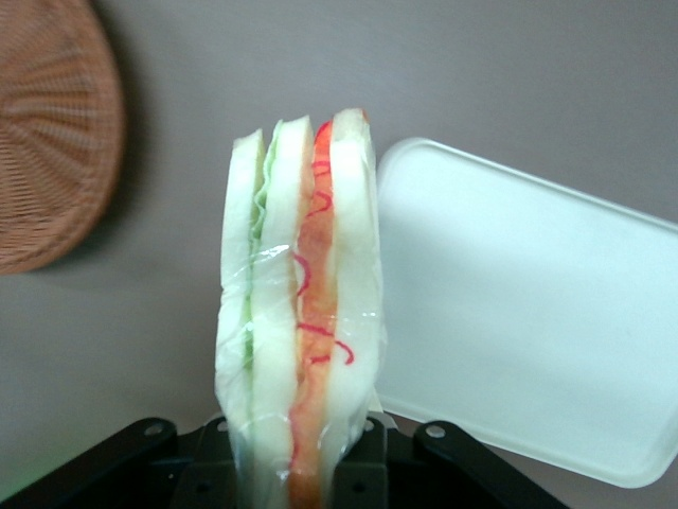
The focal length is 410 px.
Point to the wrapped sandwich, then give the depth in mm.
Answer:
(302, 308), 117 mm

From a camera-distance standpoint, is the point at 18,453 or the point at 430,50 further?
the point at 18,453

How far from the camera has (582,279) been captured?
0.38 m

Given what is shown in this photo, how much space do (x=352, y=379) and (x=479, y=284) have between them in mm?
307

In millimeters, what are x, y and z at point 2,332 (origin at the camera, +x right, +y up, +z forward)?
(-364, -78, 439)

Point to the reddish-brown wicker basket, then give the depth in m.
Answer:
[54, 137], 0.367 m

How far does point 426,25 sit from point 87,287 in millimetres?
406

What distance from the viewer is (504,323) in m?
0.40

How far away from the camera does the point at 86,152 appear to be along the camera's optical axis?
1.211 ft

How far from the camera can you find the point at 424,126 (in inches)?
14.08

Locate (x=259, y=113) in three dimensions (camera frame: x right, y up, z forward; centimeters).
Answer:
(-7.3, 12.9, 36.3)

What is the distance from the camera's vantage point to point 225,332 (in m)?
0.12

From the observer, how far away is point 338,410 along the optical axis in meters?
0.11

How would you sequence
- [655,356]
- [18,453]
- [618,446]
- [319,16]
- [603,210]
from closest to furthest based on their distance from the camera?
[319,16] → [603,210] → [655,356] → [618,446] → [18,453]

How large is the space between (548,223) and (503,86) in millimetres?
127

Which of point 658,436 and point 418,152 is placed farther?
point 658,436

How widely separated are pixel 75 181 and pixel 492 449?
493 mm

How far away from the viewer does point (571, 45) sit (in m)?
0.33

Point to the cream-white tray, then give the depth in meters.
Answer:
[530,318], 0.397 meters

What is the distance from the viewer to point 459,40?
33.8 centimetres
